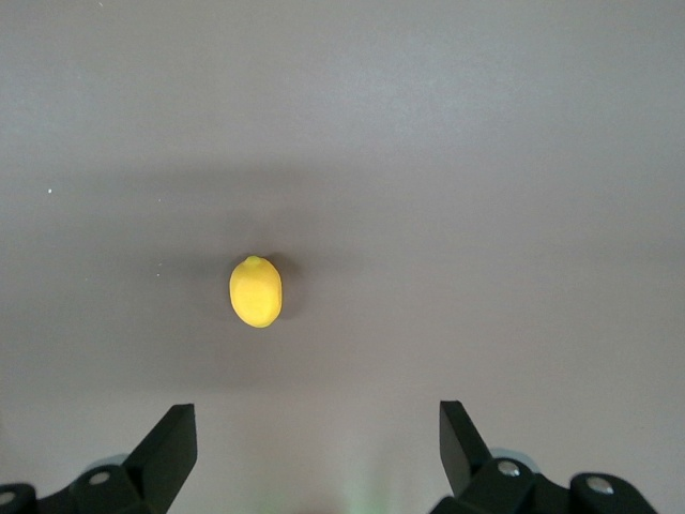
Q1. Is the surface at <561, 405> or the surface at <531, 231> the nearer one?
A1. the surface at <531, 231>

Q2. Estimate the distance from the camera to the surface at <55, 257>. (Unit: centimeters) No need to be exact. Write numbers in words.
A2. fifty-two centimetres

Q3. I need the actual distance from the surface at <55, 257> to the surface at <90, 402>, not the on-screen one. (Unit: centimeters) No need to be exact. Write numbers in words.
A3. twenty-two centimetres

